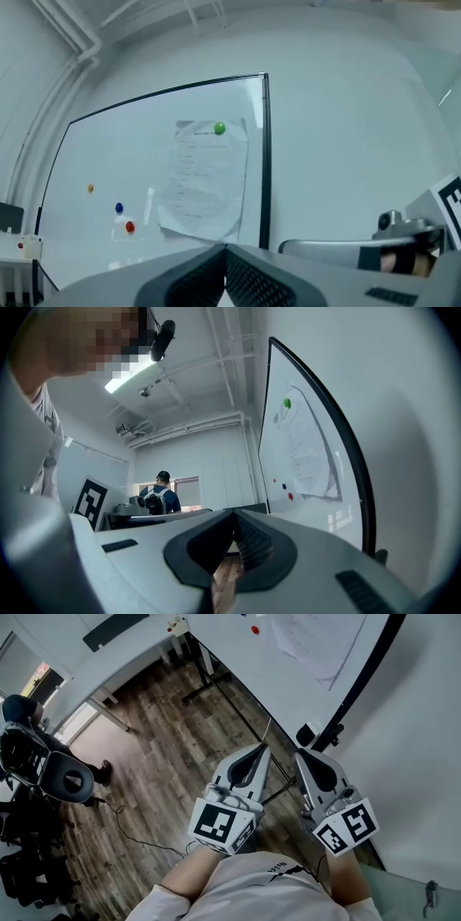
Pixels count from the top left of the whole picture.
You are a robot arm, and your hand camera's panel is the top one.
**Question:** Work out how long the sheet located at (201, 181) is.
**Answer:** 302 millimeters.

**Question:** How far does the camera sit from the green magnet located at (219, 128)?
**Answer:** 412 millimeters.

